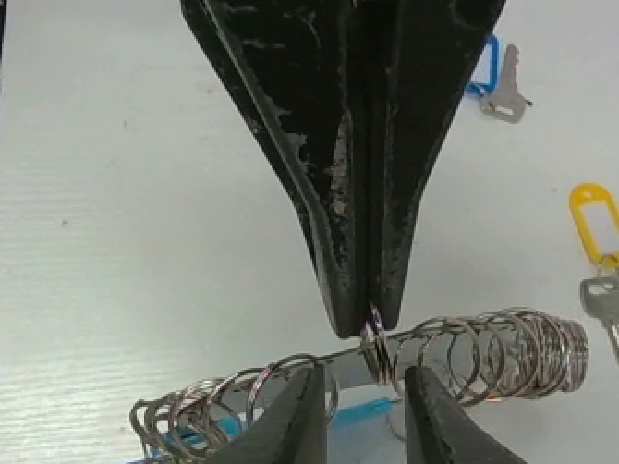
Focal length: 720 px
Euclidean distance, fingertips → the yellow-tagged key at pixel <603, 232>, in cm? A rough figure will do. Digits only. 24
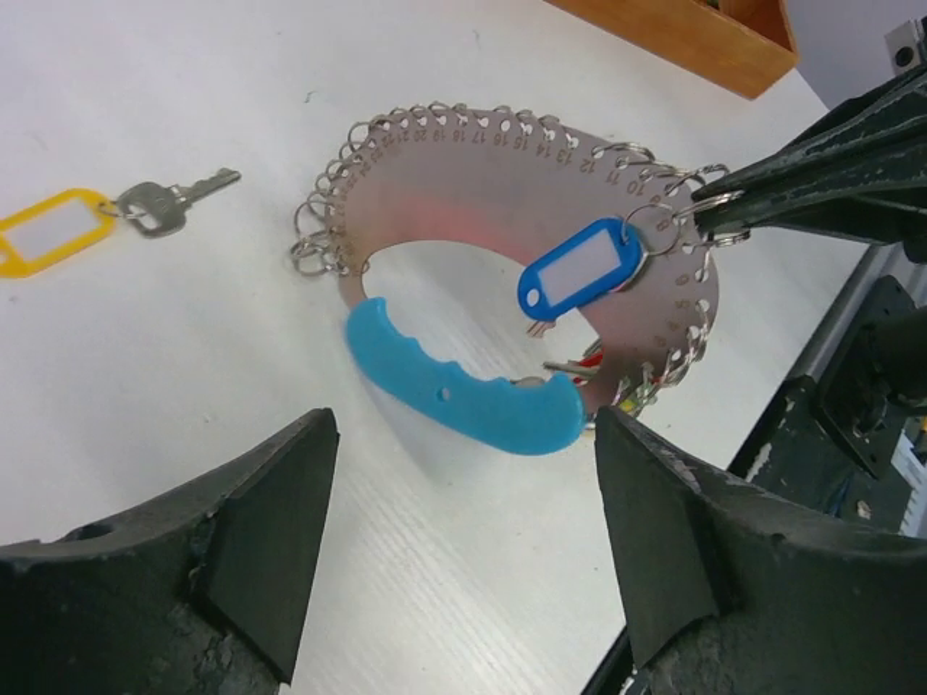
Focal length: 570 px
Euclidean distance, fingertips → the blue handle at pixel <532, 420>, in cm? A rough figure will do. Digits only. 6
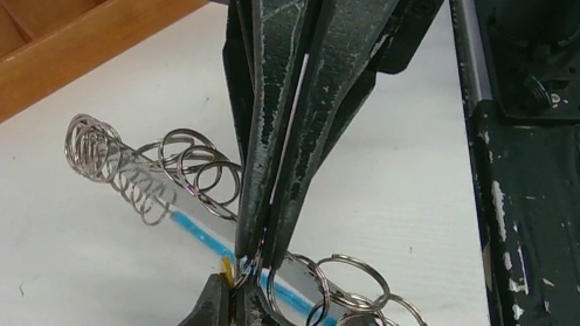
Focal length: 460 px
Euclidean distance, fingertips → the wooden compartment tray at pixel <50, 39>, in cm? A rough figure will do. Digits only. 33
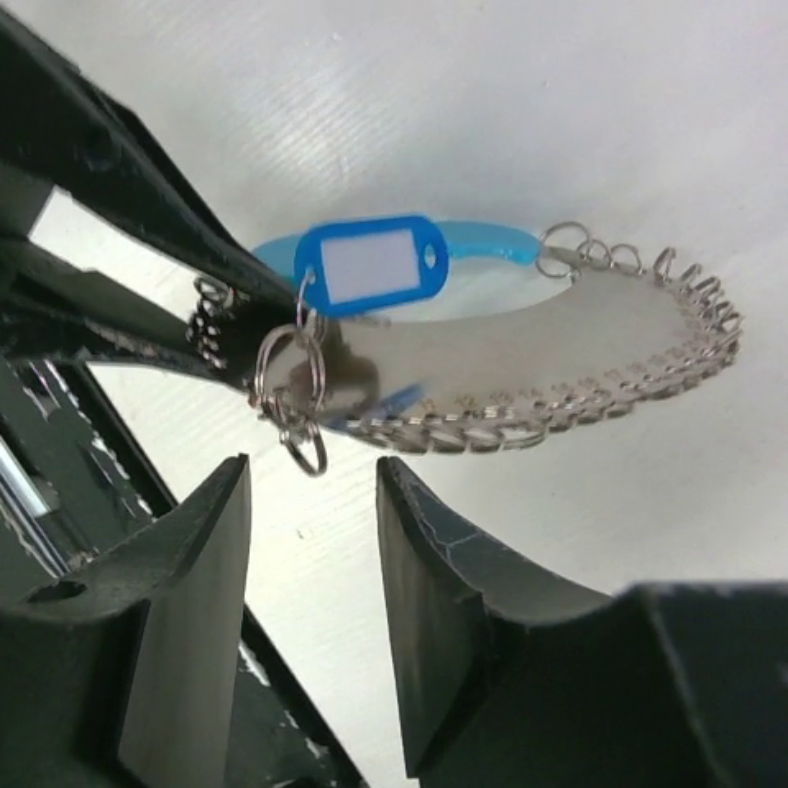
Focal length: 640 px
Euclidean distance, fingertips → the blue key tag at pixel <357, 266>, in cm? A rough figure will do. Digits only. 5
